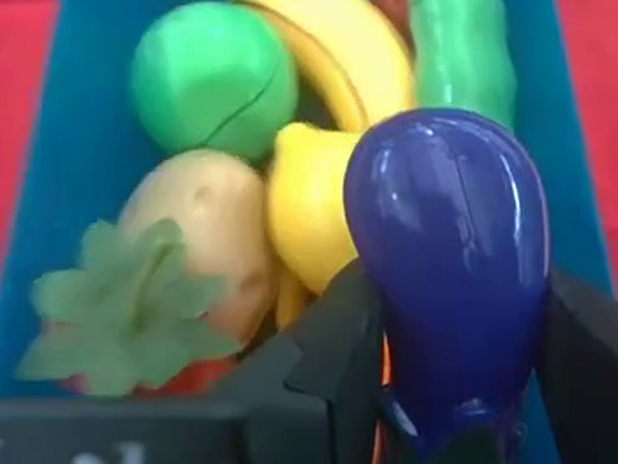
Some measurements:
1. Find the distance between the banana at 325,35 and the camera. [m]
0.176
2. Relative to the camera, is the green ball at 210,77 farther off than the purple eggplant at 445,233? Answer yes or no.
Yes
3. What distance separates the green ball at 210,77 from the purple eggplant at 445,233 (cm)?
9.9
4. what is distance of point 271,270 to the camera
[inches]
6.3
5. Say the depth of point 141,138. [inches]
7.0
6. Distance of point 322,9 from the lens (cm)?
17.8
